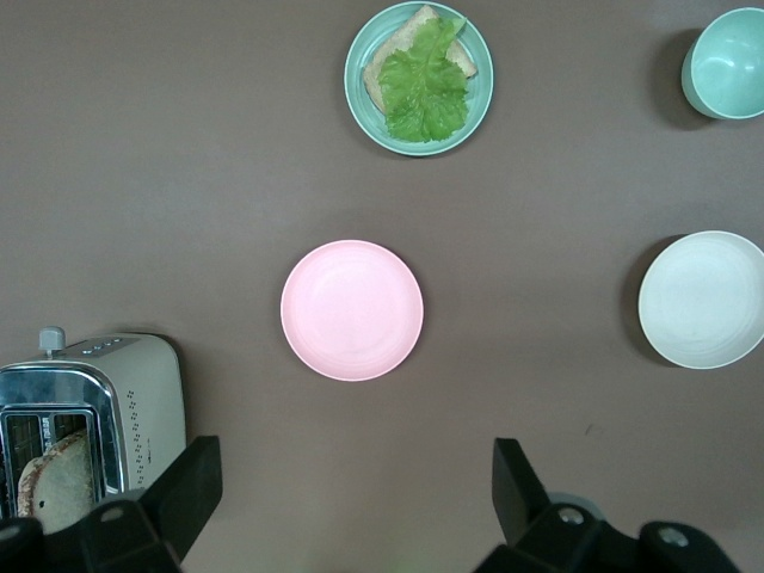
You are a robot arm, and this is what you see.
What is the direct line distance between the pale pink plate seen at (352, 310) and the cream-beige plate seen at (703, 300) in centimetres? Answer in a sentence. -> The pale pink plate seen at (352, 310) and the cream-beige plate seen at (703, 300) are 50.2 centimeters apart.
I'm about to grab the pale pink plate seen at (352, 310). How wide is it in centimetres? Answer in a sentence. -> The span of the pale pink plate seen at (352, 310) from edge to edge is 20.1 centimeters.
